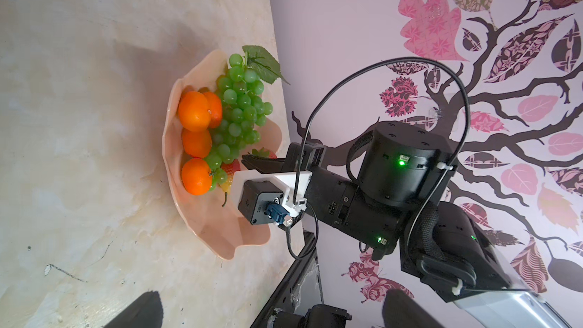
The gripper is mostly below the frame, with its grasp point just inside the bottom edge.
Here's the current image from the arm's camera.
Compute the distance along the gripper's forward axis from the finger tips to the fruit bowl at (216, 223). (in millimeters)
Looks like 196 millimeters.
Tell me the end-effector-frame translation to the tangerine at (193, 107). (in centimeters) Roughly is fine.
Shift 8 centimeters left, 3 centimeters up and 20 centimeters forward.
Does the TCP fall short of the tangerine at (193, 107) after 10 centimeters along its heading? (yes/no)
yes
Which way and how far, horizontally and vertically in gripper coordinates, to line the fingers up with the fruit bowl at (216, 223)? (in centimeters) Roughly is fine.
Shift 7 centimeters left and 12 centimeters down.
